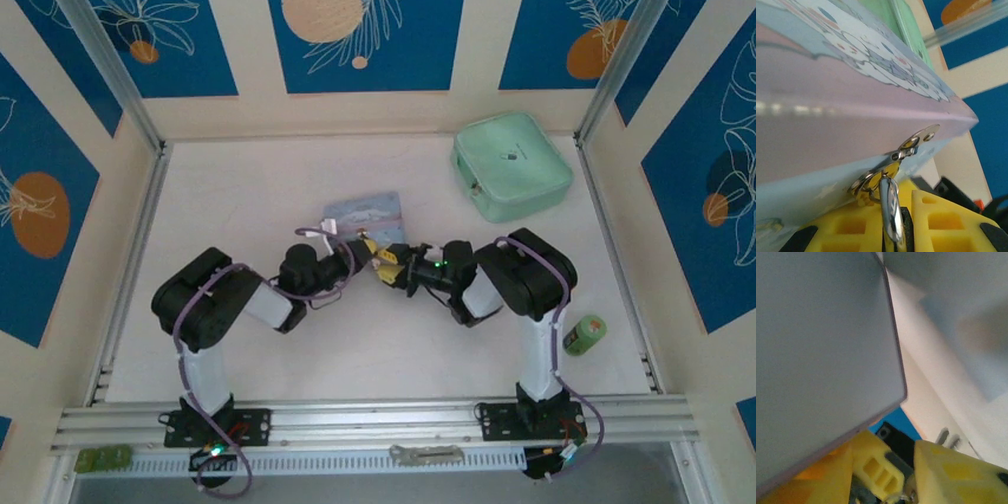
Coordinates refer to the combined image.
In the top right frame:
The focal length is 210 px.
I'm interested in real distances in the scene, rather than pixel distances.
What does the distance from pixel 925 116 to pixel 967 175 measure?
25.42 inches

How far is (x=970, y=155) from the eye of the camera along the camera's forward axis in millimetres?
644

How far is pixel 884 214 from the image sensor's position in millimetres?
66

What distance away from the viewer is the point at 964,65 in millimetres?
682

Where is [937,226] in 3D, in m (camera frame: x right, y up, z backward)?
(0.019, -0.035, -0.070)

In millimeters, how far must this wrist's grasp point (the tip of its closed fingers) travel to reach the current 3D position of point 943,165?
621

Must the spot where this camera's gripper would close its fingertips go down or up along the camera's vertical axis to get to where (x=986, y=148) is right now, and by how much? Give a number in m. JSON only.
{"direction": "down", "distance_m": 0.037}

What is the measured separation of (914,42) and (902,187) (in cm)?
38.3

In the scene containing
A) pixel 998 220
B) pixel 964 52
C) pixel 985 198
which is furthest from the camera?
pixel 964 52

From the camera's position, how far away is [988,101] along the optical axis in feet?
2.097

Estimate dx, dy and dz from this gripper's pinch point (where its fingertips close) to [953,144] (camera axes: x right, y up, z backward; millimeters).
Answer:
(230, -27, -576)

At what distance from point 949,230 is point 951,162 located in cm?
64.7

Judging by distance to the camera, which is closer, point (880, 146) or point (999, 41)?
point (880, 146)

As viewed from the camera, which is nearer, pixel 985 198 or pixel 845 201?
pixel 845 201

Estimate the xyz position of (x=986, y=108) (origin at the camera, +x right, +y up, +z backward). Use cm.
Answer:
(33.4, 5.8, -63.9)

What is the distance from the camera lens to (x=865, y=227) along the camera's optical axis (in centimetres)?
6.5

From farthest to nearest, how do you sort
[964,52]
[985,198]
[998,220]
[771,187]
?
[964,52]
[985,198]
[998,220]
[771,187]

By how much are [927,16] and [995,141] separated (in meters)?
0.443

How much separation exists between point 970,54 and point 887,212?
0.731m

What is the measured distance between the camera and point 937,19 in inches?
25.62

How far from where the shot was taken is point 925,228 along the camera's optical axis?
6.1cm

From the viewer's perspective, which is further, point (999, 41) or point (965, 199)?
point (999, 41)

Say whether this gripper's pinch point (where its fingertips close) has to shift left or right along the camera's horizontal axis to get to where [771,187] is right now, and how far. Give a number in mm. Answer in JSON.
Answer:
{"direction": "left", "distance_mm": 34}

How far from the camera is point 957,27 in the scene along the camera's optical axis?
68.4cm

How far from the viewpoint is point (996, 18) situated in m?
0.645

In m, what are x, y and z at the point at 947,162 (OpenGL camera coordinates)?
(0.216, -0.121, -0.670)

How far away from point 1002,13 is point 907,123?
2.532ft
